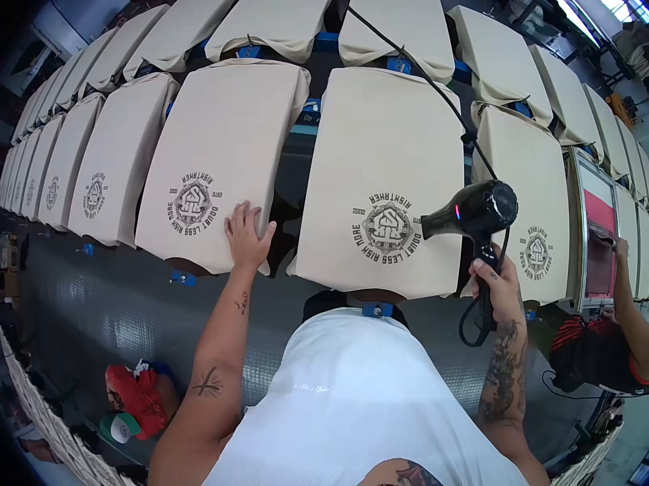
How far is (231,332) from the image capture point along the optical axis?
401mm

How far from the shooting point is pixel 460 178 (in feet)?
1.87

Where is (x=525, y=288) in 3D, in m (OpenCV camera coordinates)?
(0.594, 0.137, 0.557)

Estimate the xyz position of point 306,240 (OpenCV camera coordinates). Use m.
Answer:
(-0.042, -0.007, 0.577)

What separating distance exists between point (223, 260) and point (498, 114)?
0.96 meters

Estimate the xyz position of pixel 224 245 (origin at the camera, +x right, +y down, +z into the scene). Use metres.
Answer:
(-0.250, 0.005, 0.586)

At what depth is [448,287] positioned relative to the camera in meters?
0.57

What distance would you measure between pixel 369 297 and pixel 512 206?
15.50 inches

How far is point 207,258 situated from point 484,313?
2.052ft

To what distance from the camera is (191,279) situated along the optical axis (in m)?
0.59

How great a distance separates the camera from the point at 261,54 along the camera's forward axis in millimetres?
640

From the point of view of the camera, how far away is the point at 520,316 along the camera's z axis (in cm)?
27.7

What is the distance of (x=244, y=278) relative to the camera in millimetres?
495

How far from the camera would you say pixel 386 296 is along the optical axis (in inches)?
23.06

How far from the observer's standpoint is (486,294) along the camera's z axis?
336mm
